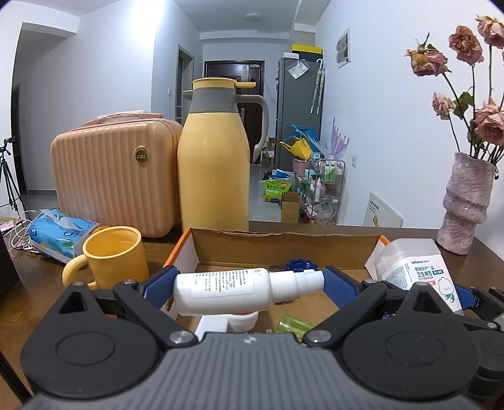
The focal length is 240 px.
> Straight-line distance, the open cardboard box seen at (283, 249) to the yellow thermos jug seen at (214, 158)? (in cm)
18.9
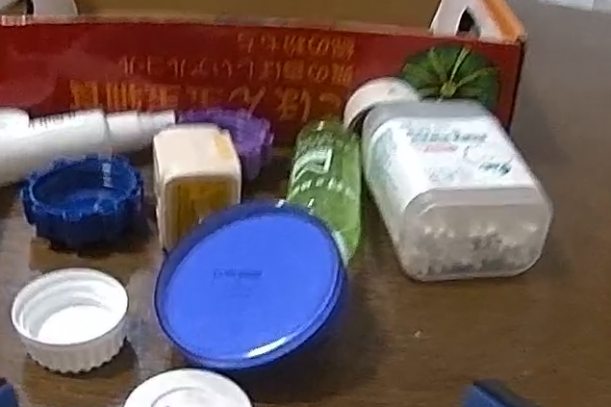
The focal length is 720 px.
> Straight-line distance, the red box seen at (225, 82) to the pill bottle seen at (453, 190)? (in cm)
14.3
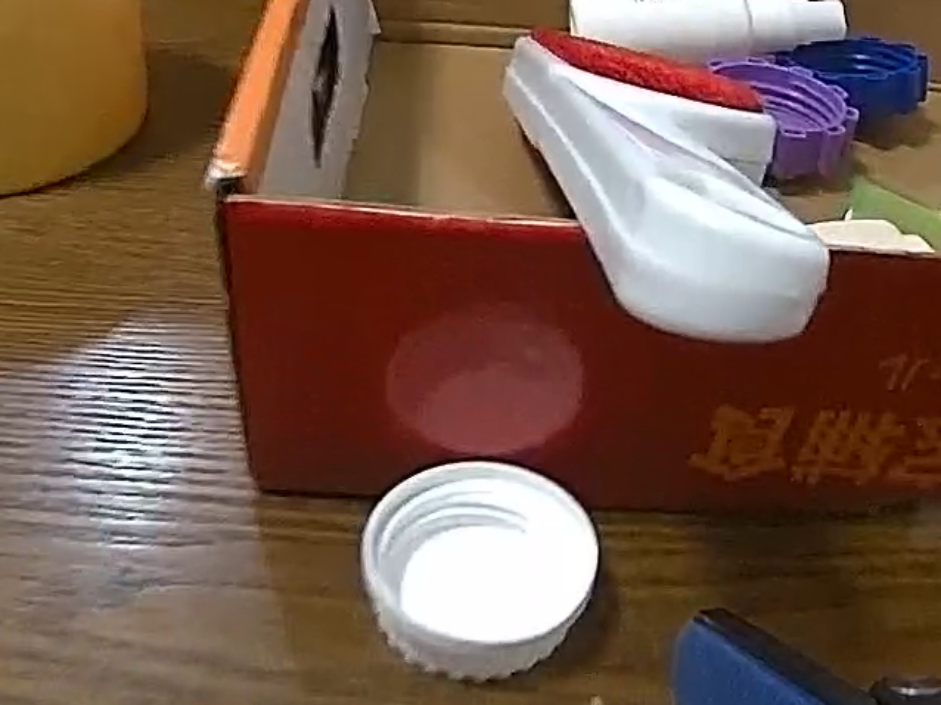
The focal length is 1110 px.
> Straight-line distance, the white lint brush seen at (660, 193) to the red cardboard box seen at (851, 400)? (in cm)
8.8
